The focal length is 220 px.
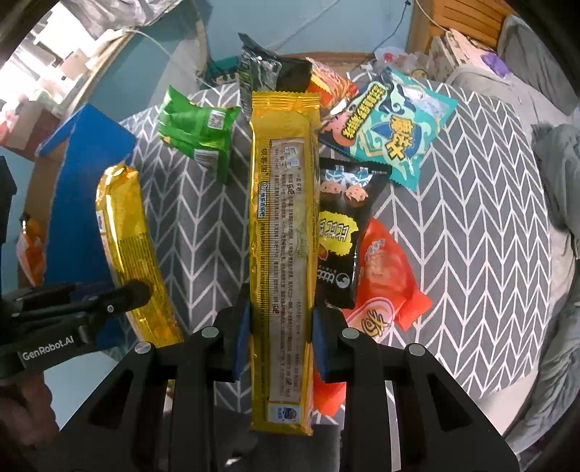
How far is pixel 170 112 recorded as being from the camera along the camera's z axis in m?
0.182

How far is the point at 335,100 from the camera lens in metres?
0.160

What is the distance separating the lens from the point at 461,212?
0.162 metres

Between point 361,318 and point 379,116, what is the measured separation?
0.176 metres

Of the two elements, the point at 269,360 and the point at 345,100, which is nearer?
the point at 269,360

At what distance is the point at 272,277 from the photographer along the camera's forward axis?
0.101 metres

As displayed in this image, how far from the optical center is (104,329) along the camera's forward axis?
0.192 meters

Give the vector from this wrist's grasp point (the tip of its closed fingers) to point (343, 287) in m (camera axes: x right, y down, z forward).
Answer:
(0.042, 0.000, 0.017)

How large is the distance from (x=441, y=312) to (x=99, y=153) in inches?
16.26

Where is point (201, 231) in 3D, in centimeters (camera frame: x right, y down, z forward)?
(-7.9, -0.3, 21.4)

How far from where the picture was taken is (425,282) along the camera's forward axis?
0.162 meters

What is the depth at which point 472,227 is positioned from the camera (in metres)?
0.157

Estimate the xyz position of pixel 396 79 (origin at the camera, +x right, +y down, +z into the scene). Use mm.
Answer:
(133, -178, 185)

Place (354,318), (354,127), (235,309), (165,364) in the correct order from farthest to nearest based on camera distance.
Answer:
(354,127), (354,318), (235,309), (165,364)

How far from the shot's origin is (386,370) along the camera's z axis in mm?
63

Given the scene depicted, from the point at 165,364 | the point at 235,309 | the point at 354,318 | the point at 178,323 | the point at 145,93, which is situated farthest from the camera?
the point at 145,93

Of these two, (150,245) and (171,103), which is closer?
(150,245)

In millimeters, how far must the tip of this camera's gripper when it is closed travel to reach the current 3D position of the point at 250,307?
32

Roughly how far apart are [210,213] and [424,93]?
0.878ft

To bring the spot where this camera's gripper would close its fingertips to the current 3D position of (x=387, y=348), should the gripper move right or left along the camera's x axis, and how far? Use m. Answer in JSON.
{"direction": "right", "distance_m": 0.040}

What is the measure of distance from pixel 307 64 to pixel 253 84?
0.058 meters

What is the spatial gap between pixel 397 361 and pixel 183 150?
226 mm

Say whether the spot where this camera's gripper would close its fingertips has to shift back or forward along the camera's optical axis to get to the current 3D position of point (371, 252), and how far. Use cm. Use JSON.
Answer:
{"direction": "forward", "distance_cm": 2.4}

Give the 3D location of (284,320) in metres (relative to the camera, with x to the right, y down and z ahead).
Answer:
(0.002, 0.040, 0.098)

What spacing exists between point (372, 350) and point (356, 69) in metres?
1.399

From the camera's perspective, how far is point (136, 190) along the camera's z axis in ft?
0.456

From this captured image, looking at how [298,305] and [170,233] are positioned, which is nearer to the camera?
[298,305]
